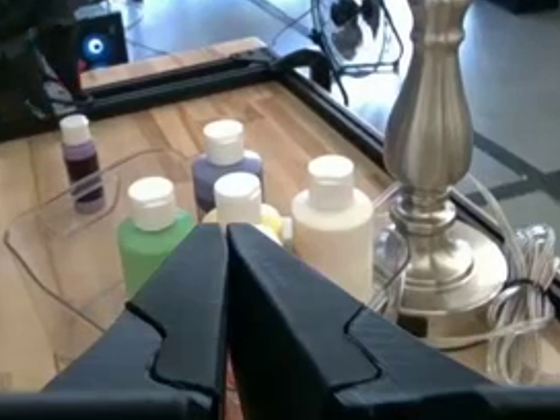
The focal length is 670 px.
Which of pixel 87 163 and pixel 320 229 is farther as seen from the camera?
pixel 87 163

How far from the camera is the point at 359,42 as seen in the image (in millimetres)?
2634

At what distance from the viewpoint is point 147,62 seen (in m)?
0.98

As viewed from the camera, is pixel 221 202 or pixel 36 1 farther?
pixel 36 1

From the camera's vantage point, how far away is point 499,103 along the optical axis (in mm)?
2665

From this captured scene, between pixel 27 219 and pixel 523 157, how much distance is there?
196.9 centimetres

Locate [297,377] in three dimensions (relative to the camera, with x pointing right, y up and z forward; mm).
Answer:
(1, -17, 74)

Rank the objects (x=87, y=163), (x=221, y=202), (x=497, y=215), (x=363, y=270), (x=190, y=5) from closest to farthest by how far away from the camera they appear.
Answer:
1. (x=221, y=202)
2. (x=363, y=270)
3. (x=497, y=215)
4. (x=87, y=163)
5. (x=190, y=5)

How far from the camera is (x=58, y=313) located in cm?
54.8

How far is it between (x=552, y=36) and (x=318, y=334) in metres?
3.43

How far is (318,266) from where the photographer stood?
1.369 feet

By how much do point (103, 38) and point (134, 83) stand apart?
111.3 centimetres

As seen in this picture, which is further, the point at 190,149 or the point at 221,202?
the point at 190,149

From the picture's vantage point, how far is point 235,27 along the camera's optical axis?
10.488 ft

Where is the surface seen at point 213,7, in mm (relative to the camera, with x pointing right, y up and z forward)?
(-361, 1091, 3524)

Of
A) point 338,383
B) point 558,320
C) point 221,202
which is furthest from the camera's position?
point 558,320

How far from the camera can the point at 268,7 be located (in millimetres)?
3445

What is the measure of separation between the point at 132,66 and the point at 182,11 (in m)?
2.69

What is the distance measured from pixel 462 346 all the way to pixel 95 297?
0.947 feet

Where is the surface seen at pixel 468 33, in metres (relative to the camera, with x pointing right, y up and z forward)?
(0.875, 0.838, 3.277)

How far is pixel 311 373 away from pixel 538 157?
2407 millimetres

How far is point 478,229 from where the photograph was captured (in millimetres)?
589

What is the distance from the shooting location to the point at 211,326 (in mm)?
72
